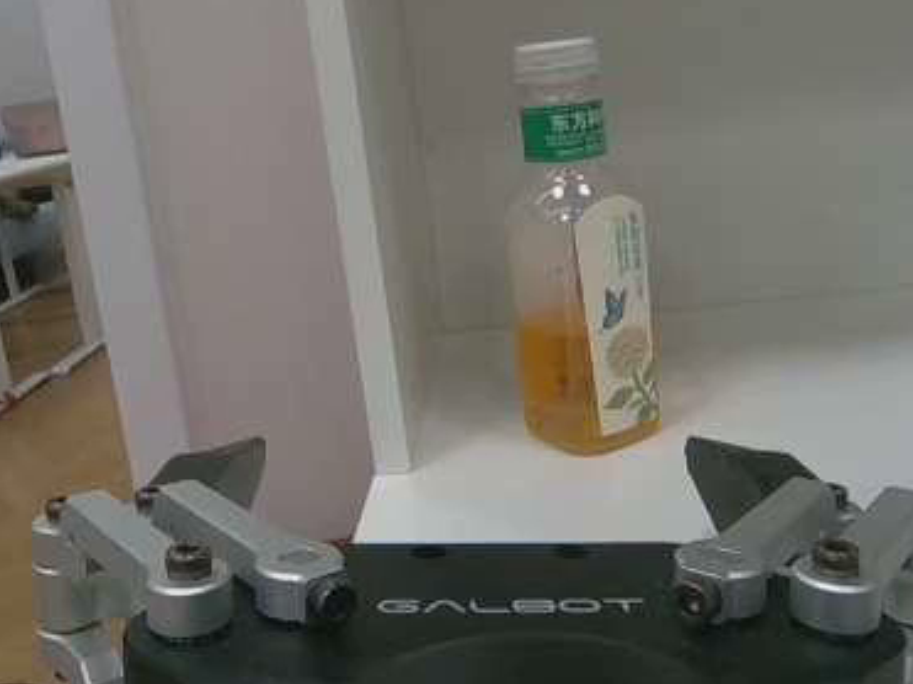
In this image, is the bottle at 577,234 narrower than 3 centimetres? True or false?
False.
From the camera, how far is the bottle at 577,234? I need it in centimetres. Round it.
46 centimetres.
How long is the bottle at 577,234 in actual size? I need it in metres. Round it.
0.20 metres.
